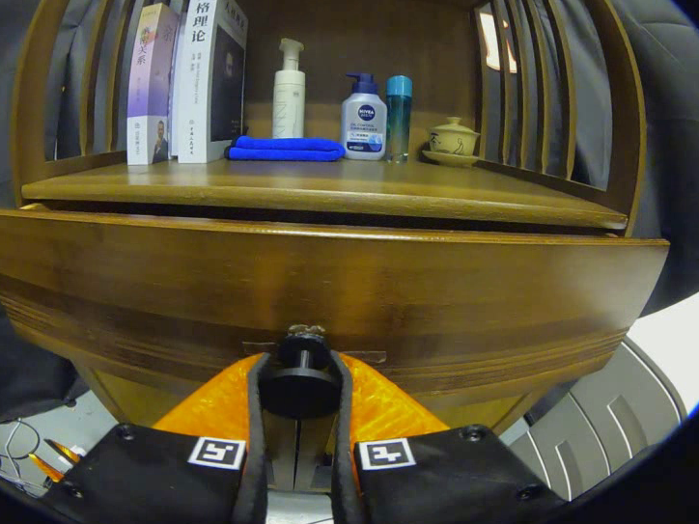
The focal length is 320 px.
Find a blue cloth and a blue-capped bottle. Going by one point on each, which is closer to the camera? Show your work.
Blue cloth: pixel (255, 144), depth ≈ 35.1 cm
Blue-capped bottle: pixel (362, 131), depth ≈ 39.0 cm
Comparison: 35.1 < 39.0
Closer to the camera: blue cloth
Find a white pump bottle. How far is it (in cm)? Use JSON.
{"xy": [289, 78], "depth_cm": 37.4}
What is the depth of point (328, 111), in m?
0.478
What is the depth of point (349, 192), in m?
0.183
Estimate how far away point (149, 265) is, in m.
0.141
